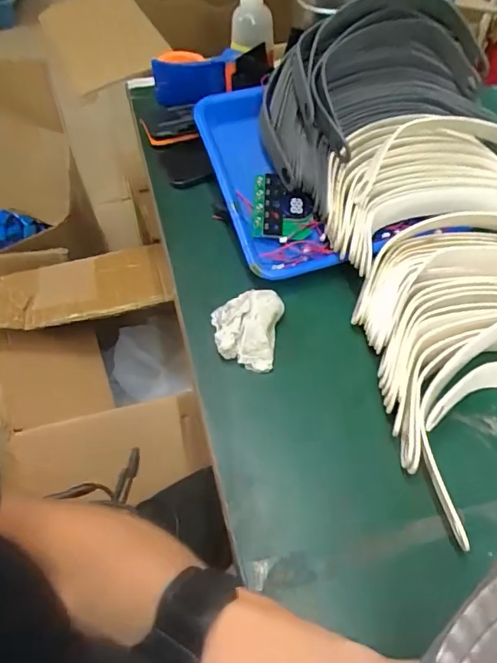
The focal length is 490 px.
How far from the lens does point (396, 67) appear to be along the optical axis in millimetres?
581

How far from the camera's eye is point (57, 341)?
90.8cm

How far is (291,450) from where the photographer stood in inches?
16.64

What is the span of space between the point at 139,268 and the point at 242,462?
633mm

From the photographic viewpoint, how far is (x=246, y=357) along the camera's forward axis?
0.451 meters

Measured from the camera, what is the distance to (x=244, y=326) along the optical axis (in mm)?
456

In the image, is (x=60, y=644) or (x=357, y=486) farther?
(x=357, y=486)

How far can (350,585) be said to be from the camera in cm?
34.7

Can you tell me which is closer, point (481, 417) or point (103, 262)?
point (481, 417)

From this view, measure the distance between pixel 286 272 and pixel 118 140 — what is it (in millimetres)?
1121

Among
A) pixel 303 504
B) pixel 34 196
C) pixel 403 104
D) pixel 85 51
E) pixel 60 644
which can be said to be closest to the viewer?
pixel 60 644

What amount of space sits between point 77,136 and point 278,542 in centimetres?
138.9

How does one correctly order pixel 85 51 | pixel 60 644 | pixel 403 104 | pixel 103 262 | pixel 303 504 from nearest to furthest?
pixel 60 644 → pixel 303 504 → pixel 403 104 → pixel 103 262 → pixel 85 51

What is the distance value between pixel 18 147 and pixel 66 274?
520 millimetres

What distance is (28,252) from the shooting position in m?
1.008

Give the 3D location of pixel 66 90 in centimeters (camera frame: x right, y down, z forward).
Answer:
(-46.7, -61.7, 124.6)

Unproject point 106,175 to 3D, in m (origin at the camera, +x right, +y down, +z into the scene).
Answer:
(-0.457, -0.501, 1.559)

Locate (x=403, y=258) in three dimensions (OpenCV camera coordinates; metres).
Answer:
(0.159, -0.075, 0.496)

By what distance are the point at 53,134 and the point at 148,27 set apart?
0.433m

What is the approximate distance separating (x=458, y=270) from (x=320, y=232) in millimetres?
148

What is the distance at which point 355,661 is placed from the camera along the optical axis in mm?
244

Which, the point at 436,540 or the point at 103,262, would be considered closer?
the point at 436,540

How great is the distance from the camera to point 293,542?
0.368 m
